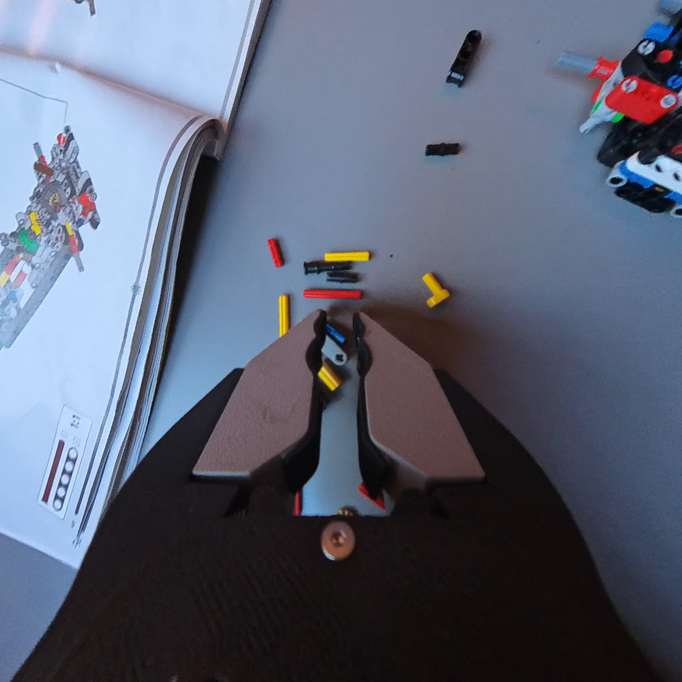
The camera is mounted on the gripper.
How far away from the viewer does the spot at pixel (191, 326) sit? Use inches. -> approximately 6.5 inches
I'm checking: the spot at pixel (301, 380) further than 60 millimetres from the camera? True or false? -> true
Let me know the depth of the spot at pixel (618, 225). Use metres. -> approximately 0.142 metres
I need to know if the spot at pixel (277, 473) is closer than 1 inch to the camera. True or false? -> false
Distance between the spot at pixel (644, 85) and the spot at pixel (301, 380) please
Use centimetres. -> approximately 17.9 centimetres
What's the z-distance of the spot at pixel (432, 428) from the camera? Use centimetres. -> approximately 7.5 centimetres
